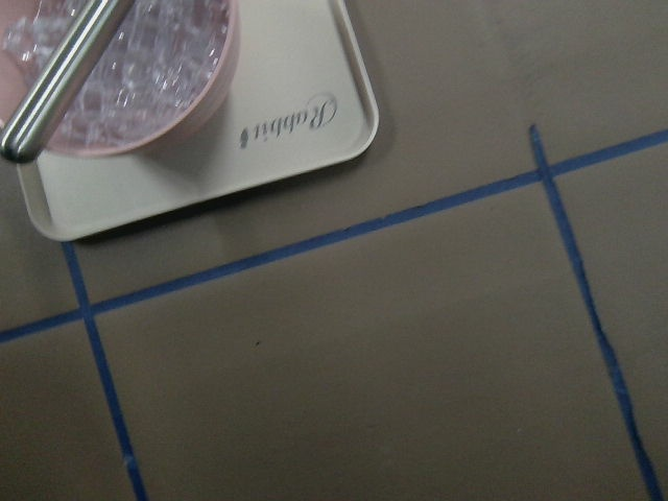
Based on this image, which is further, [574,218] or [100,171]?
[100,171]

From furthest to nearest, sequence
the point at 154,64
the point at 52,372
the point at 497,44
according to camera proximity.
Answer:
the point at 52,372 → the point at 497,44 → the point at 154,64

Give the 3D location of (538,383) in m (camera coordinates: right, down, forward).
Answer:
(0.161, 0.103, 0.384)

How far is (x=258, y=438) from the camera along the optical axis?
404 millimetres

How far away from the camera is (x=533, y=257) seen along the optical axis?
386 millimetres

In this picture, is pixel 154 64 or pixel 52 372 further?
pixel 52 372

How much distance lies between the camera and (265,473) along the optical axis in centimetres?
40.3

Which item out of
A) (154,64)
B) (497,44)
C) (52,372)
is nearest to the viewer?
(154,64)

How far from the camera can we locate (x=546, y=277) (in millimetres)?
385

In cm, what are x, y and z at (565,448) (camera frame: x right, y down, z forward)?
(18.1, 15.3, 38.1)

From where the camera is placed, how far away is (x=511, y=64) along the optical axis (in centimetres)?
39.1

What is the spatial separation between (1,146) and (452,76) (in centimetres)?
32.6

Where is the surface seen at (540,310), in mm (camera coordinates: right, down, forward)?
(163, 45, 385)

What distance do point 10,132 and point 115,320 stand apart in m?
0.179

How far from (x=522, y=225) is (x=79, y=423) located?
408 millimetres

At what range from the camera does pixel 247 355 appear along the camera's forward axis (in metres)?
0.406

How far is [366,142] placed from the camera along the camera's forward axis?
0.391 metres

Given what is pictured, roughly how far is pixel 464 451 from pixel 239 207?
0.271m

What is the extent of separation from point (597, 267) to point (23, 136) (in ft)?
1.366

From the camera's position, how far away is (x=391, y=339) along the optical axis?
39.5 centimetres

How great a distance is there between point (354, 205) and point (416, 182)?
5.4 cm

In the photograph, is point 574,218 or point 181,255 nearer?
point 574,218

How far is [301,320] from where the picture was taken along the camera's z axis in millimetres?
402
